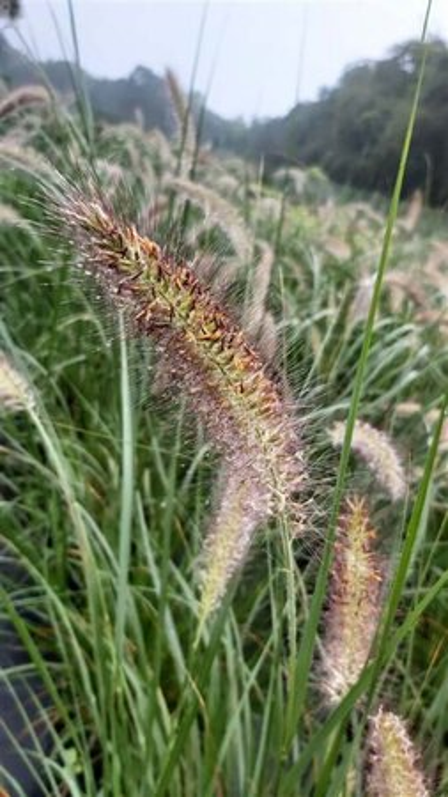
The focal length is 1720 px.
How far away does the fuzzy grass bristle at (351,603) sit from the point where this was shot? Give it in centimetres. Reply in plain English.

The z-distance from the camera to the fuzzy grass bristle at (351,603) is 79.8 centimetres.

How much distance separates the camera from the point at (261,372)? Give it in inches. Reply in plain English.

Seen from the camera, the point at (261,372) lies at a depth of 27.7 inches.

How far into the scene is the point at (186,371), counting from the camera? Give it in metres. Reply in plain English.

From the lens, the point at (186,371) is about 0.688 metres away.

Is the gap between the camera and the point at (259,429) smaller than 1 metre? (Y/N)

Y

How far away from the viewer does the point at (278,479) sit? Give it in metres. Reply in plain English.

Seen from the camera, the point at (278,479) lies at a depth of 0.718 metres.

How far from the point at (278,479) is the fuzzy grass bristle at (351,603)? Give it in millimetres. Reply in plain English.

The real-world distance between the fuzzy grass bristle at (351,603) and the point at (278,479) is approximately 107 millimetres.

